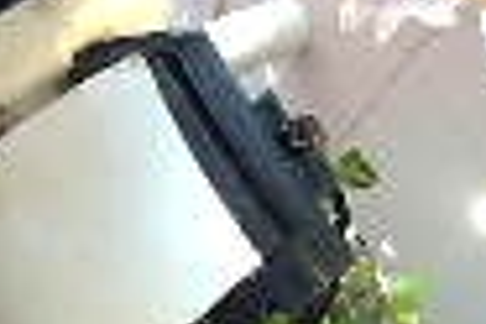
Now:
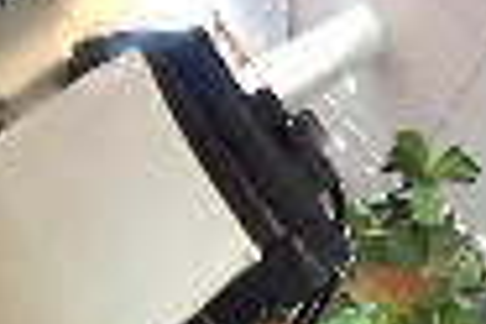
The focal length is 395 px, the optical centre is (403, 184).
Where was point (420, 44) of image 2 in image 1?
[341, 42]
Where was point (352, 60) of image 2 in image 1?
[272, 49]
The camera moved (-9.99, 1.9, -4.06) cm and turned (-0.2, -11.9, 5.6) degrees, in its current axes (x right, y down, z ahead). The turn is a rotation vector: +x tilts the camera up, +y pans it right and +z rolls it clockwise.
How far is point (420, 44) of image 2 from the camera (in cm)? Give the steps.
Same point in image 1: (341, 42)
Lens distortion: too large to triangulate
Estimated depth ≈ 332.5 cm
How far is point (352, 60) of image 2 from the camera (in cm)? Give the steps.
Same point in image 1: (272, 49)
Lens distortion: too large to triangulate
Estimated depth ≈ 381.3 cm
